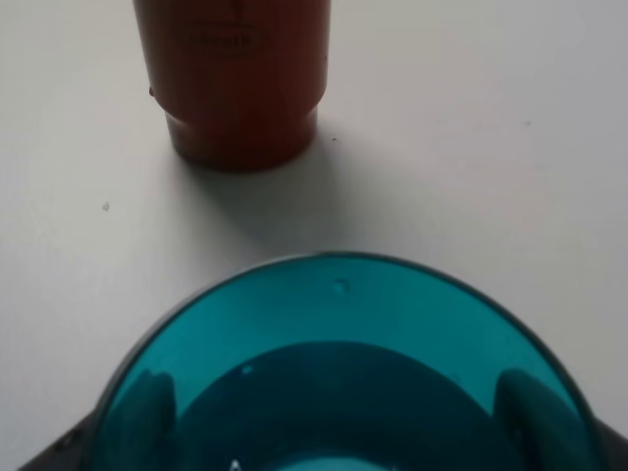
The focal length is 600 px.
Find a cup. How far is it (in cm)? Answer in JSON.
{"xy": [236, 66], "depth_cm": 22.0}
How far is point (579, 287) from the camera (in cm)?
22.1
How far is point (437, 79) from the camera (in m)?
0.31
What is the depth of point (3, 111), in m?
0.29
